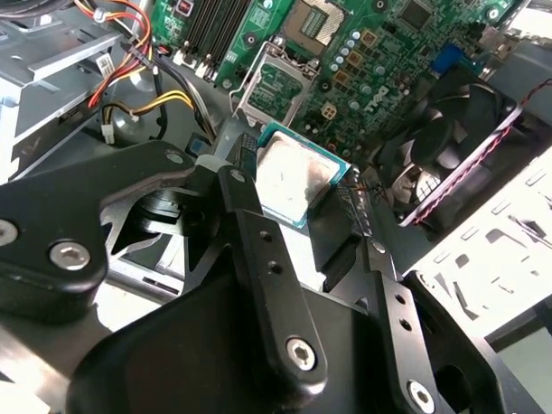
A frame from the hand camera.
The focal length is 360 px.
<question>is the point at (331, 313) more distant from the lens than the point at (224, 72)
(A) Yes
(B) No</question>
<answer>B</answer>
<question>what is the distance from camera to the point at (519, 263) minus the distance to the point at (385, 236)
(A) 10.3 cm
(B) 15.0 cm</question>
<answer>B</answer>
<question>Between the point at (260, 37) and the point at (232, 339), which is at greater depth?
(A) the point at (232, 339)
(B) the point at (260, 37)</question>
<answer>B</answer>
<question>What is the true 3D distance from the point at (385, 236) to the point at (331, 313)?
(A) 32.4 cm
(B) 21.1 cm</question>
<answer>B</answer>
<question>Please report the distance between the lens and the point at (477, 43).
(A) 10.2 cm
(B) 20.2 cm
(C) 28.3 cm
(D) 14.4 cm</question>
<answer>C</answer>
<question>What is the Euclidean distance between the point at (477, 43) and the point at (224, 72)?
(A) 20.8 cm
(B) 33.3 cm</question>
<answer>A</answer>
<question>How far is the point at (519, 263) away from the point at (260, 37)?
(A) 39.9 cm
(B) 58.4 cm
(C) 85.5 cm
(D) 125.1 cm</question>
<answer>A</answer>
